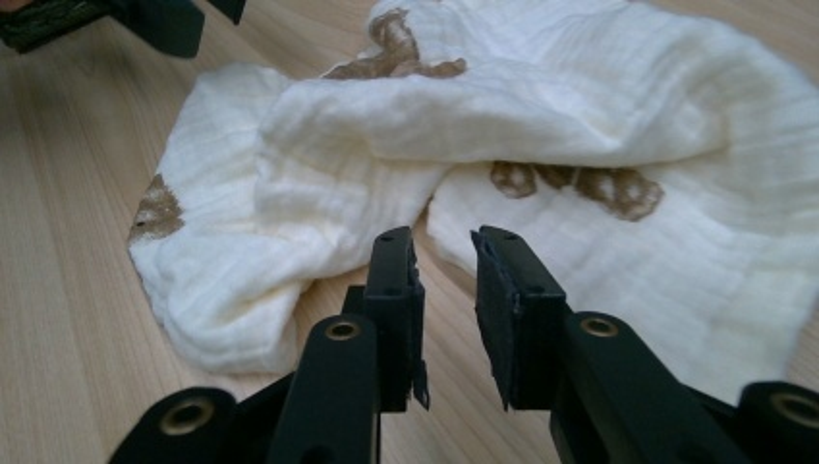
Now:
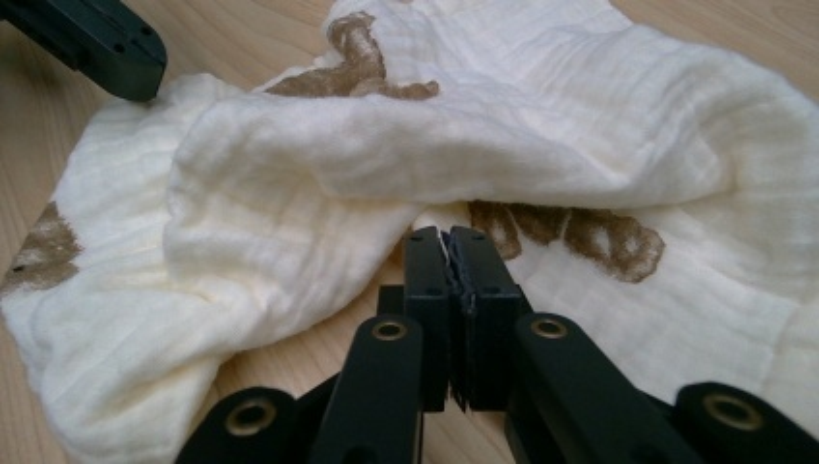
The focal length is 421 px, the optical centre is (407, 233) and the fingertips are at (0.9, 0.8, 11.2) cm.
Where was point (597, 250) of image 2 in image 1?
[602, 194]
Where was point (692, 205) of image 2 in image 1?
[689, 161]
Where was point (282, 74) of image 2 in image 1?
[337, 68]
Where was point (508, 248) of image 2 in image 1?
[526, 188]
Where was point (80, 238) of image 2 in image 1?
[181, 202]
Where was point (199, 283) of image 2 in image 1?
[280, 229]
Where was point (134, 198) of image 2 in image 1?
[222, 168]
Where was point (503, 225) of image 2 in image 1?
[522, 171]
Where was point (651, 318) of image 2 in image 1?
[643, 248]
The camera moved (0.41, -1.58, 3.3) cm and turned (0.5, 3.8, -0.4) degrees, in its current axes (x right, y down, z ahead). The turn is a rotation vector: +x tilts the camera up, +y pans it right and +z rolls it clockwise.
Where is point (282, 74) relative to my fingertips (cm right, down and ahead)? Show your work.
In image 1: (337, 68)
Lens distortion: small
Without the rotation = (337, 68) rotated by (-0.5, -3.8, 0.4) degrees = (309, 69)
Shift in x = 309 - 282 = 27 px
Pixels from centre = 309 - 407 = -98 px
Depth = (focal length * move right - pixels from centre * move ahead) / shift = (421 * 0.41 - (-98) * 3.3) / 27 = (172.61 - (-323.4)) / 27 = 496.01 / 27 = 18.4 cm
Right of the camera = (x - centre x) * depth / focal length = (282 - 407) * 18.4 / 421 = -5.5 cm
Down from the camera = (y - centre y) * depth / focal length = (74 - 233) * 18.4 / 421 = -6.9 cm
From the fingertips = (right, down, depth) - fingertips = (-5.5, -6.9, 18.4) - (0.9, 0.8, 11.2) = (-6.4, -7.7, 7.2) cm
Between the fingers? no
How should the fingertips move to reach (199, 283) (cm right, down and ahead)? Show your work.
In image 1: (280, 229)
Lens distortion: small
Without the rotation = (280, 229) rotated by (-0.5, -3.8, 0.4) degrees = (249, 232)
Shift in y = 232 - 283 = -51 px
Pixels from centre = 232 - 233 = -1 px
Depth = (focal length * move down - pixels from centre * move ahead) / shift = (421 * (-1.58) - (-1) * 3.3) / (-51) = (-665.18 - (-3.3)) / (-51) = -661.88 / (-51) = 13.0 cm
Right of the camera = (x - centre x) * depth / focal length = (199 - 407) * 13.0 / 421 = -6.4 cm
Down from the camera = (y - centre y) * depth / focal length = (283 - 233) * 13.0 / 421 = 1.5 cm
From the fingertips = (right, down, depth) - fingertips = (-6.4, 1.5, 13.0) - (0.9, 0.8, 11.2) = (-7.3, 0.7, 1.8) cm
Between the fingers? no
